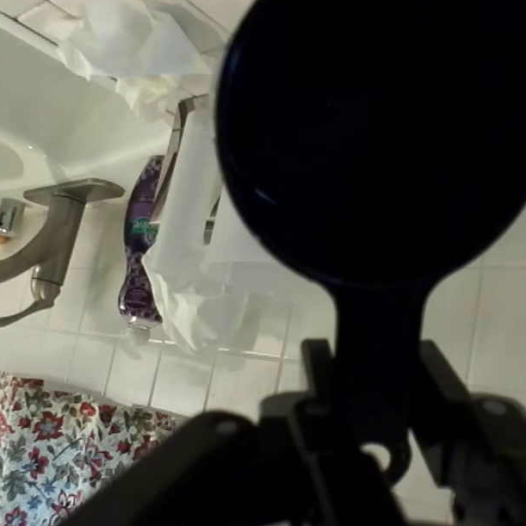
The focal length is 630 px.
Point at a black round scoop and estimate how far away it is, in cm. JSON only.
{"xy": [385, 113], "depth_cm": 14.6}
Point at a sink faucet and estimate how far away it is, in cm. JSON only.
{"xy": [45, 255], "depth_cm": 94.6}
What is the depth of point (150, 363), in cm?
88.2
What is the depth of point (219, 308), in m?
0.587
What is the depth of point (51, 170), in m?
0.938
